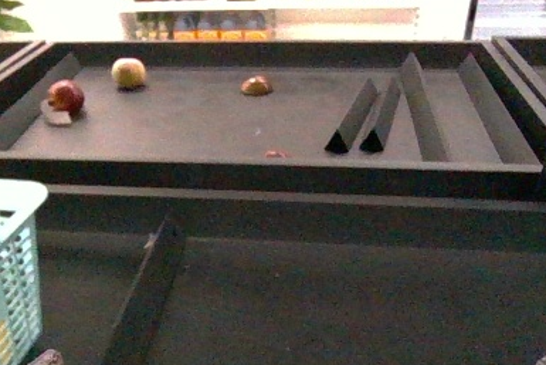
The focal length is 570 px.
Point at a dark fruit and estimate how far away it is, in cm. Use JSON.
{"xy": [65, 95], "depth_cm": 127.5}
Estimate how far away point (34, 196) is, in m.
0.569
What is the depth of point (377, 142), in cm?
110.6
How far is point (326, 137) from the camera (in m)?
1.164
